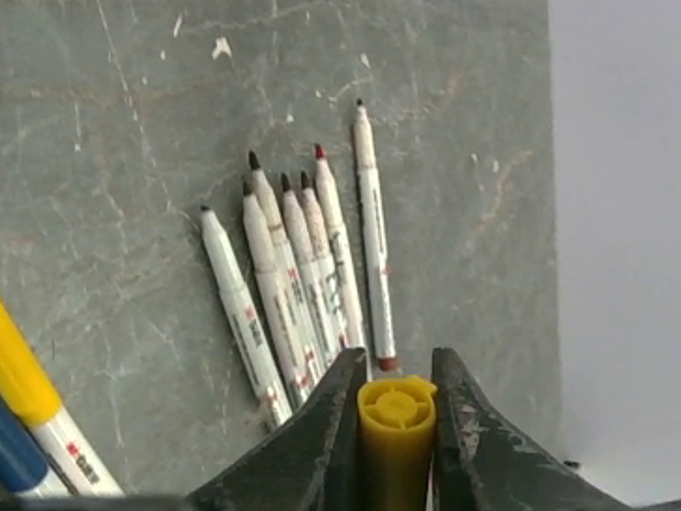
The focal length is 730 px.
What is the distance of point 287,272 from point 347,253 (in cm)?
4.7

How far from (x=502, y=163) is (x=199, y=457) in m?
0.373

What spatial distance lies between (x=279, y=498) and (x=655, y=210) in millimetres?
691

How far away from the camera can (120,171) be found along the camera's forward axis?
0.223 metres

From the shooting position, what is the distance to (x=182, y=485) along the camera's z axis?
243 millimetres

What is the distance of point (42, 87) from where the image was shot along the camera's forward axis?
7.91 inches

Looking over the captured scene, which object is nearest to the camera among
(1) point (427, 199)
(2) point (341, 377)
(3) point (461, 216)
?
(2) point (341, 377)

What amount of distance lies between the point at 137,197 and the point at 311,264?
0.087m

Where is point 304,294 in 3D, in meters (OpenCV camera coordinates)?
(-0.014, 0.016, 0.291)

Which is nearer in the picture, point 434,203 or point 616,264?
point 434,203

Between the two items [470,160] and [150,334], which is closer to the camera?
[150,334]

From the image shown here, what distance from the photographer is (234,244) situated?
269 mm

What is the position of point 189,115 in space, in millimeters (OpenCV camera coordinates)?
(-50, -47, 250)

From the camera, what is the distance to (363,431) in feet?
0.375

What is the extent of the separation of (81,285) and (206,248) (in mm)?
51

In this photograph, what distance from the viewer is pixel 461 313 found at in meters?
0.468

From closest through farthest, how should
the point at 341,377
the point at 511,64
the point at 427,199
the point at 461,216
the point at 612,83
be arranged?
the point at 341,377 → the point at 427,199 → the point at 461,216 → the point at 511,64 → the point at 612,83

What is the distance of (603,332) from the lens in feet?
2.382

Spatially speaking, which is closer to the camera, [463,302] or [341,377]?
[341,377]

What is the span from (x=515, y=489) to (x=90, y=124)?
0.175 meters

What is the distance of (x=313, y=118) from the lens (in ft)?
1.039

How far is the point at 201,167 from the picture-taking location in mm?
254

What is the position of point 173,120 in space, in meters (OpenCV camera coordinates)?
(-0.054, -0.043, 0.243)
